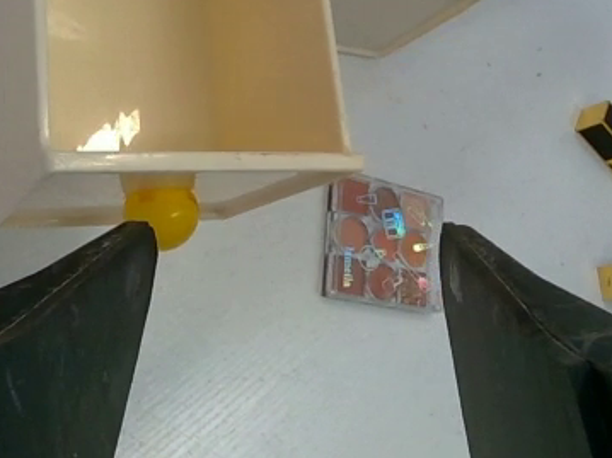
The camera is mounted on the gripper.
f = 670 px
Comparing closeness to the camera, which of these claims is a mistake: the yellow knob is nearer or the palette is nearer?
Answer:
the palette is nearer
Moving at the same steady speed straight from the camera, which could the gripper reach last, the palette or the yellow knob?
Answer:
the palette
Sweeping the palette closer to the yellow knob: fingers go on which side of the palette, right or left, in the camera view?
Answer:
right
The arm nudges the palette directly toward the yellow knob. In which image direction does the palette move, left or right?
Answer:
left
